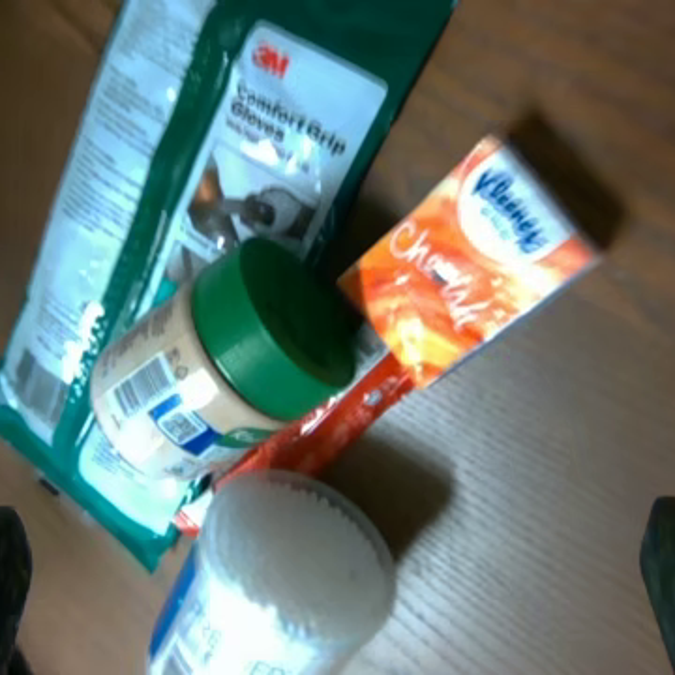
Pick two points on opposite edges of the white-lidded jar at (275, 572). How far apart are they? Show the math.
Real size: about 8.3 cm
Edges: (182, 572), (392, 572)
Size in pixels = 392 - 182 = 210 px
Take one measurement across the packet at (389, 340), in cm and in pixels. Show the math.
Real size: about 4.9 cm
Edges: (339, 279), (426, 385)
Size in pixels = sqrt((426 - 339)^2 + (385 - 279)^2) = 137 px
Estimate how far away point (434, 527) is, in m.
0.26
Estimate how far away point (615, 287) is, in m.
0.21
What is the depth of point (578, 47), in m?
0.20
